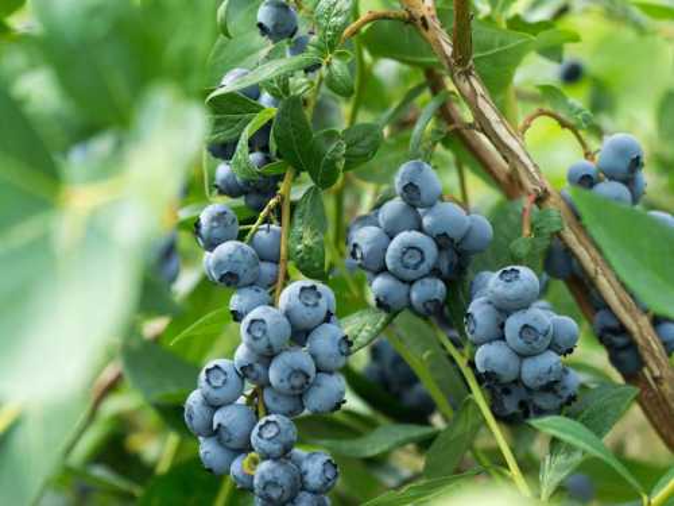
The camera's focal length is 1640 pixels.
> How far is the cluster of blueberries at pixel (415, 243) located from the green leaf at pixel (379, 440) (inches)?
Just about 4.1 inches.
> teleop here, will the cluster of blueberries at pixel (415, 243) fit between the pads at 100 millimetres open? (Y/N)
Y
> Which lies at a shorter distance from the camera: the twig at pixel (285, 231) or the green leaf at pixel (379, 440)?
The twig is closest.
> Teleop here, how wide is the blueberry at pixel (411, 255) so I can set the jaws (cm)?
The blueberry at pixel (411, 255): about 1.6 centimetres.
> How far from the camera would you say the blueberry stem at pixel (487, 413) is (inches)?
Somewhere near 20.0 inches.
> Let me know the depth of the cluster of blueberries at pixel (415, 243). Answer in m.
0.499 metres or so.
